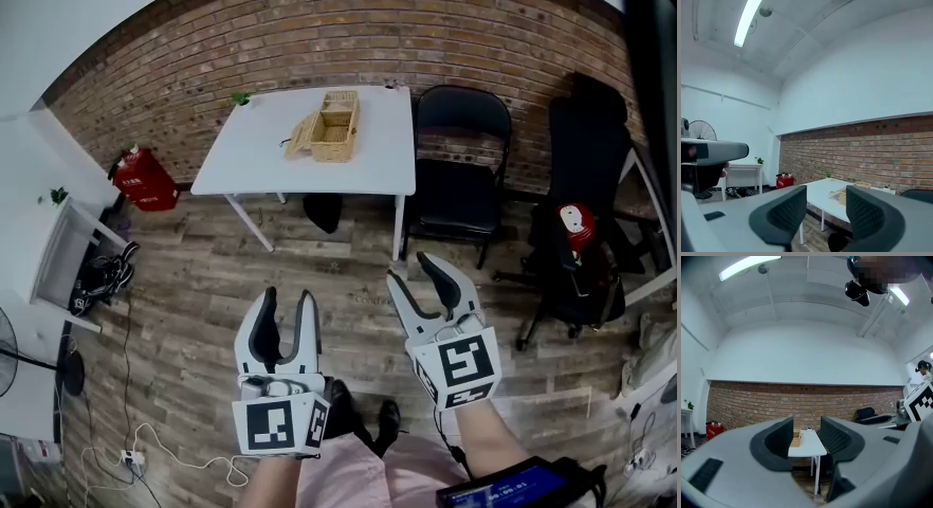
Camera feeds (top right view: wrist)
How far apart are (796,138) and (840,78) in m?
1.337

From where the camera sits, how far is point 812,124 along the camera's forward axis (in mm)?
1419

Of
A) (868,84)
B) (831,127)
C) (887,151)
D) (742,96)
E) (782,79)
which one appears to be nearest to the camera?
(887,151)

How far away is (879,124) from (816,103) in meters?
0.906

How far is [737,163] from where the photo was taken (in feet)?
5.065

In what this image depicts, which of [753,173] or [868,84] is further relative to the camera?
[753,173]

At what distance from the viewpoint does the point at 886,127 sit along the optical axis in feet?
2.443

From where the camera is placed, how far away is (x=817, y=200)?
563 mm

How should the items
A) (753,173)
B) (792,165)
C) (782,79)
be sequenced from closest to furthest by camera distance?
1. (792,165)
2. (753,173)
3. (782,79)

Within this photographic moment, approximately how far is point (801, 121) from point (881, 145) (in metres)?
1.224

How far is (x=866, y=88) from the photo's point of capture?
877 mm

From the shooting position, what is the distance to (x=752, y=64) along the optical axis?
7.676 feet

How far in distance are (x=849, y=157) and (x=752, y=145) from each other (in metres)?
2.171

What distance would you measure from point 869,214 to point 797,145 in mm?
1848

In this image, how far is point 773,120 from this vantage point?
2.622 meters

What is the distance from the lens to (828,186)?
2.688ft

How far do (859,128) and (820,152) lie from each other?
25.31 inches

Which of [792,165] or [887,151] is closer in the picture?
[887,151]

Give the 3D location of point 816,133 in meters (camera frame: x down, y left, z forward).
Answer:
(0.111, -0.140, 1.529)

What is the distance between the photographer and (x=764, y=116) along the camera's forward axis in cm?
251.4

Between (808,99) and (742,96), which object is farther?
(742,96)

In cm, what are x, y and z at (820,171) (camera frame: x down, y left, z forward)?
(63.7, -17.7, 127.1)

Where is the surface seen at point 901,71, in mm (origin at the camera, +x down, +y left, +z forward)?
(-551, -835, 608)
